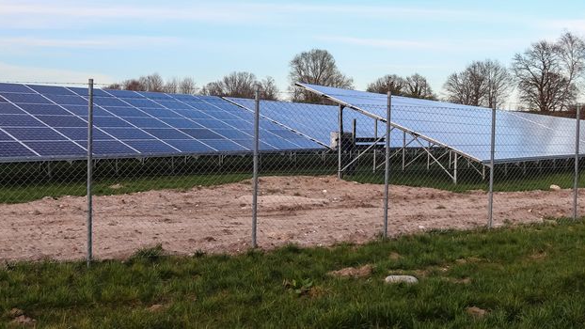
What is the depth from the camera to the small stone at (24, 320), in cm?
494.9
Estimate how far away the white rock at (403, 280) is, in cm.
611.3
